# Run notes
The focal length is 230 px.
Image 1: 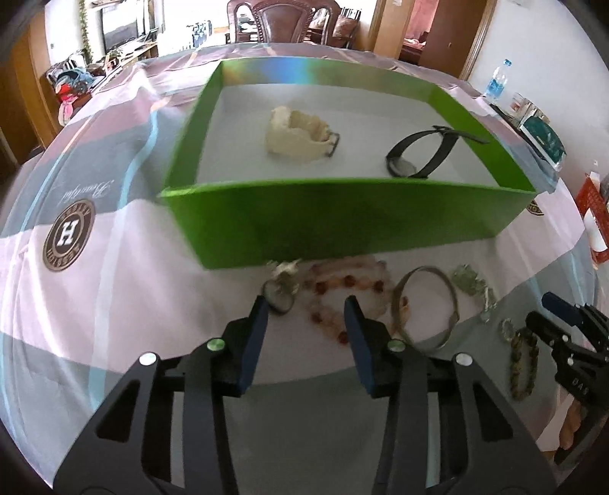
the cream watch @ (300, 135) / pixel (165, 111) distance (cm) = 21.1
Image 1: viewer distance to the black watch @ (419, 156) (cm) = 23.5
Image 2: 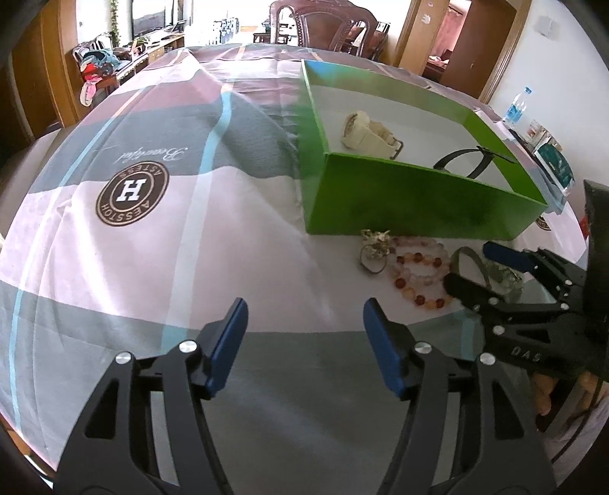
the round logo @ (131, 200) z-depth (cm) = 16.5
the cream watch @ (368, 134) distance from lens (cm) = 20.7
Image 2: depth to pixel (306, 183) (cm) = 16.7
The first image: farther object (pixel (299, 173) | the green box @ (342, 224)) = pixel (299, 173)
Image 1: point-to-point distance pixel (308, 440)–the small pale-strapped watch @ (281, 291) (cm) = 9.1
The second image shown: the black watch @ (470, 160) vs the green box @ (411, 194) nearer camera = green box
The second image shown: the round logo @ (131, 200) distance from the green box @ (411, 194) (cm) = 22.5
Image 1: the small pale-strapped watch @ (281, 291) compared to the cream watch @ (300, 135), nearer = small pale-strapped watch
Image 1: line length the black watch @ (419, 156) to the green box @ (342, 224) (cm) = 18.2
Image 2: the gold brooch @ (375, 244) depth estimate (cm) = 16.2
